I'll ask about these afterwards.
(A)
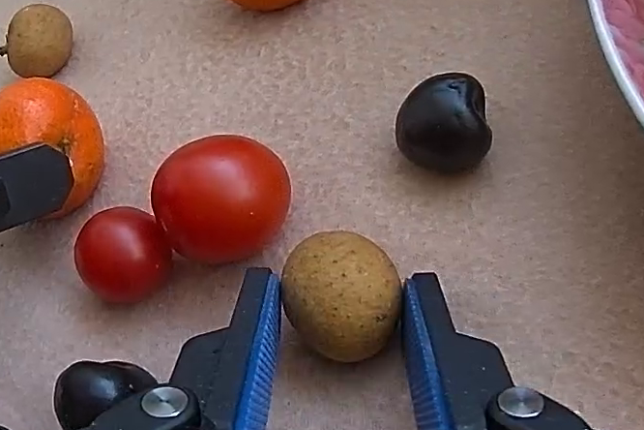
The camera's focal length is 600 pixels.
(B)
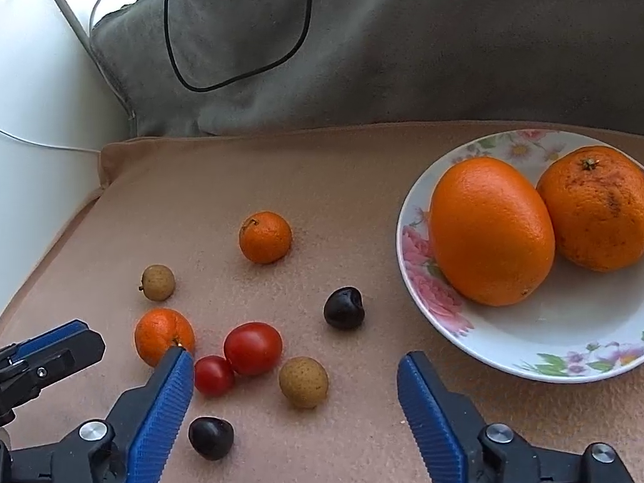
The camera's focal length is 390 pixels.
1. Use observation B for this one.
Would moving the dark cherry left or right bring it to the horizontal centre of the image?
right
